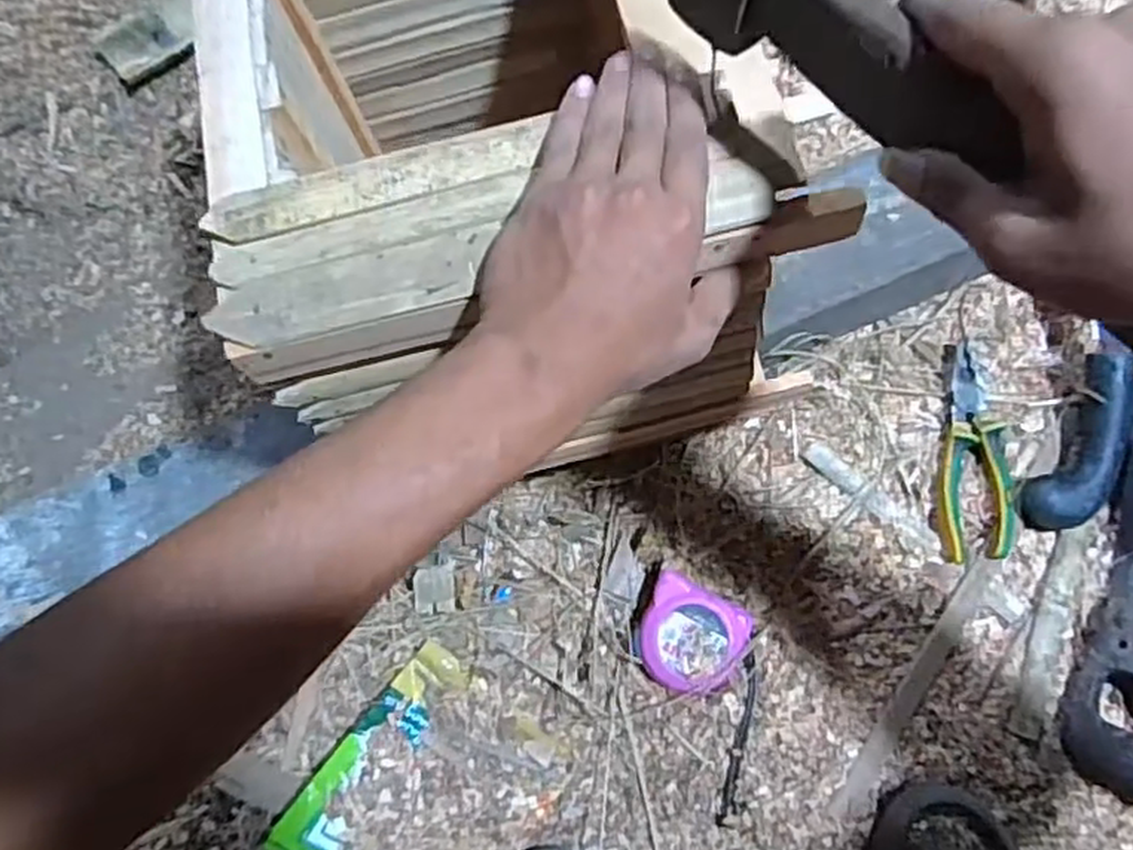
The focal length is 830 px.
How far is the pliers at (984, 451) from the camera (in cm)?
64.2
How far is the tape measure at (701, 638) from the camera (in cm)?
60.9
